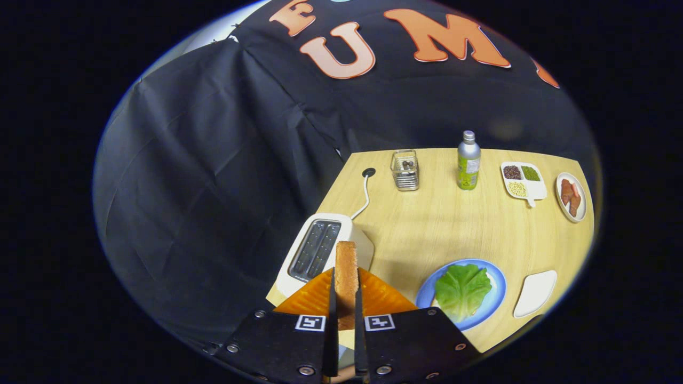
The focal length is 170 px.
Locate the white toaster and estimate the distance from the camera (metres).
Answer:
(320, 251), 0.327 metres

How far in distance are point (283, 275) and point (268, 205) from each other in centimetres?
65.8

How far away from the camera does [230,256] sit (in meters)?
0.66

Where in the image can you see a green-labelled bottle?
(469, 161)

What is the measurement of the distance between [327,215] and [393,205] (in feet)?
0.79

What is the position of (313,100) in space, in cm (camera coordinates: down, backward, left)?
(-62.2, -80.8, 18.2)

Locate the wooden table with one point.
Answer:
[426, 224]

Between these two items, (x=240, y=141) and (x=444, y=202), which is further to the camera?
(x=240, y=141)

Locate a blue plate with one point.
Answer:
(497, 280)

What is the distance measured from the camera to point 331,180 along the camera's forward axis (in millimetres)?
1184

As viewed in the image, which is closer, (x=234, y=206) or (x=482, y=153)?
(x=482, y=153)

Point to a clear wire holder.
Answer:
(405, 170)

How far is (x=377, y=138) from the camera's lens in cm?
90.3

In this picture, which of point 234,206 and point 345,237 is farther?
point 234,206

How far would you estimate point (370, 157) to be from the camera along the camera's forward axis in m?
0.75

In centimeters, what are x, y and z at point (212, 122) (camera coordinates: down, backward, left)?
(-42.7, -57.7, 65.2)

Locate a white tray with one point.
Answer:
(535, 293)

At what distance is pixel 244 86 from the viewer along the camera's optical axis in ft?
2.11

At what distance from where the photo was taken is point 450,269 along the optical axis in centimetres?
30.1

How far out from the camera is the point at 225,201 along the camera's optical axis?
67.6cm

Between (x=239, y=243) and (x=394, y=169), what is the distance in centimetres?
77.5

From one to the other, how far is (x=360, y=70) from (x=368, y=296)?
80.9 cm

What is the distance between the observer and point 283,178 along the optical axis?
3.141 ft
